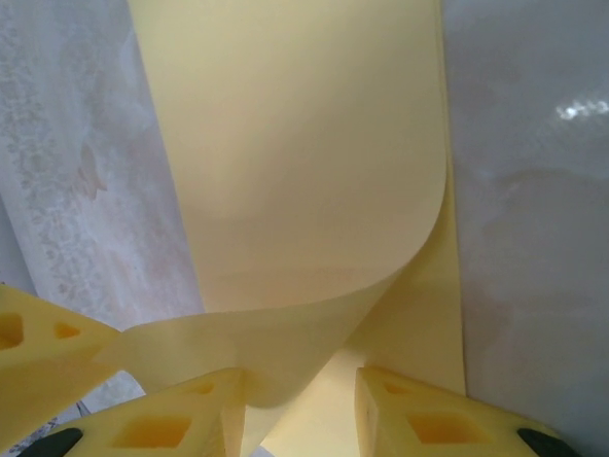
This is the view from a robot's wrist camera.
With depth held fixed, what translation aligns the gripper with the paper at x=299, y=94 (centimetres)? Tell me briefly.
Approximately 0.0 centimeters left and 6.2 centimeters up.

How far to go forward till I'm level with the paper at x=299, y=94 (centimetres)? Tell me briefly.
The paper at x=299, y=94 is 1.8 centimeters ahead.

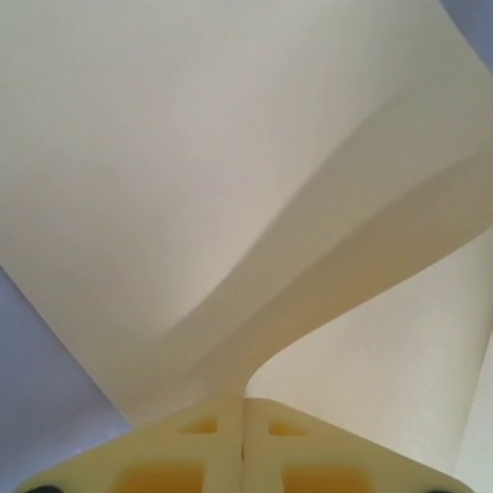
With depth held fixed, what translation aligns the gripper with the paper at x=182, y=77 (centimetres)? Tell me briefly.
Approximately 1.1 centimeters left and 4.9 centimeters up.

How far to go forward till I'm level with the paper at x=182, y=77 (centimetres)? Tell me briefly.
The paper at x=182, y=77 is 3.1 centimeters ahead.

